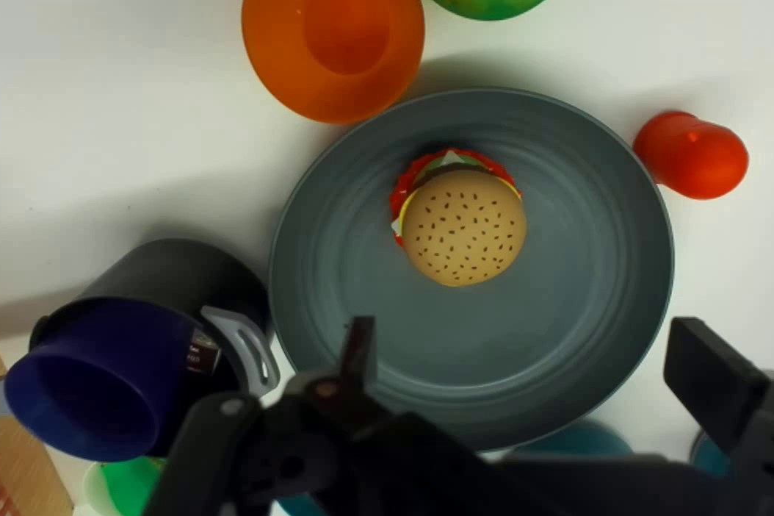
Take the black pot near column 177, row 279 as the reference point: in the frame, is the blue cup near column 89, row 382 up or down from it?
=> down
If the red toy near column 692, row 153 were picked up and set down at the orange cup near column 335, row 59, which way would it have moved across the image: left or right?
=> left
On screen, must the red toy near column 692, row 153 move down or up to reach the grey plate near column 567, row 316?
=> down
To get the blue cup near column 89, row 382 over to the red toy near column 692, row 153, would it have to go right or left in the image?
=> right
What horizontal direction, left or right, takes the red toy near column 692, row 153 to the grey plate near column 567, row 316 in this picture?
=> left
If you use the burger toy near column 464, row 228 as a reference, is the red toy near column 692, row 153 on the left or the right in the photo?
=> right
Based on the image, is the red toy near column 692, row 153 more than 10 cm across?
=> nope
